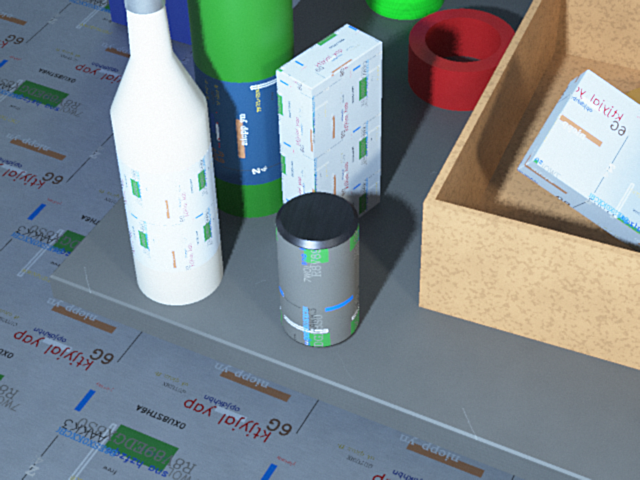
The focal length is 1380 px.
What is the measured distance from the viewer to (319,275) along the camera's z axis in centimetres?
109.0

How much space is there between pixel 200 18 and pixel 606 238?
41.0cm

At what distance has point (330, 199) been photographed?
3.624 feet

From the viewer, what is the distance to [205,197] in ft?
3.706

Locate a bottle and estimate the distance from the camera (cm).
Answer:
[166, 165], 108.3 cm

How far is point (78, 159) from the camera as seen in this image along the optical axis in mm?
2343

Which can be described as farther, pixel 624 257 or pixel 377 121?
pixel 377 121

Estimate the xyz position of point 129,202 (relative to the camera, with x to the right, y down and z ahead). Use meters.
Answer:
(-0.155, -0.031, 1.129)

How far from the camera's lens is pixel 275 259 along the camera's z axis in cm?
123.0

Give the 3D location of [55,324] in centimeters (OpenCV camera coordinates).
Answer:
(-39.6, 12.6, 206.9)

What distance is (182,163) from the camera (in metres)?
1.088

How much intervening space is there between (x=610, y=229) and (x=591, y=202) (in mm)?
43

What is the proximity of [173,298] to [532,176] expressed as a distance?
0.321 m

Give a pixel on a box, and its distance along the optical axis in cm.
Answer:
(333,119), 115.7 cm

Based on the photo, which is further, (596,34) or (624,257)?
(596,34)

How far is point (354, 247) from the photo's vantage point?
109.3 centimetres

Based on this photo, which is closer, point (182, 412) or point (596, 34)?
point (596, 34)

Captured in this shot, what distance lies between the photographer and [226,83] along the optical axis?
3.825 feet

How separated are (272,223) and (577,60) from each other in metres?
0.389
